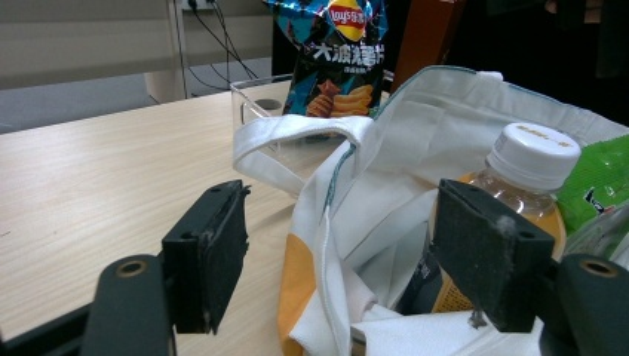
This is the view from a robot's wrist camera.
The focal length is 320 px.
Next: the spot at pixel x=184, y=260 or the spot at pixel x=288, y=132, which is closer to the camera?
Answer:
the spot at pixel x=184, y=260
Next: the spot at pixel x=138, y=128 or the spot at pixel x=64, y=226, which is closer to the camera?
Answer:
the spot at pixel x=64, y=226
Next: the spot at pixel x=493, y=141 or the spot at pixel x=208, y=287, which is closer to the camera?
Answer:
the spot at pixel x=208, y=287
what depth is the spot at pixel x=235, y=341 at
Answer:
22.1 cm
I'd like to know the distance between the spot at pixel x=288, y=132 and the spot at pixel x=493, y=141.
Answer:
21.8 cm
Give me the direct distance from the spot at pixel x=64, y=226 to the spot at pixel x=235, y=341.
Answer:
19.5 cm
